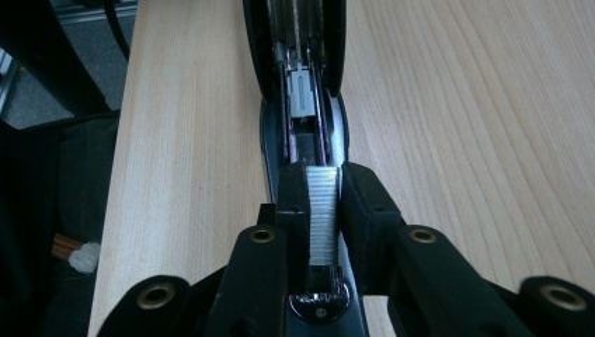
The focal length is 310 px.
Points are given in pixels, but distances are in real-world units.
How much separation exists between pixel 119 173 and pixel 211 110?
7.0 cm

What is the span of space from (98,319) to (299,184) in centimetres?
14.6

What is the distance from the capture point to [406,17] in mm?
230

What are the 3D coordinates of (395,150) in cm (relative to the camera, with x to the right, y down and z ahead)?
(6.0, -1.1, 18.7)

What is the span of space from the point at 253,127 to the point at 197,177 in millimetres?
48

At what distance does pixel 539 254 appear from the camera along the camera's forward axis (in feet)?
0.520

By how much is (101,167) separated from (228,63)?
156mm

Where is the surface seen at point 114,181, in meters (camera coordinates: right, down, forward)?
(-0.114, 0.009, 0.190)

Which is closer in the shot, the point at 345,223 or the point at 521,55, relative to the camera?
the point at 345,223

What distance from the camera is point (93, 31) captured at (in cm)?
108.3

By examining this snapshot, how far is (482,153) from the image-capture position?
0.183m

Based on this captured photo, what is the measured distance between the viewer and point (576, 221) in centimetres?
16.4

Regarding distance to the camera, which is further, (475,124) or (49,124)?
(49,124)

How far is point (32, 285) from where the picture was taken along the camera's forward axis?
0.705 ft

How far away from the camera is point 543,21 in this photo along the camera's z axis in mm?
220

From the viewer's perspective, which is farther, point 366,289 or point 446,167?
point 446,167

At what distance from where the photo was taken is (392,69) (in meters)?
0.212

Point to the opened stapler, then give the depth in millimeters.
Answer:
[302, 106], 154 millimeters

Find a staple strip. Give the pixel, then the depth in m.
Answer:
[323,214], 0.099 m
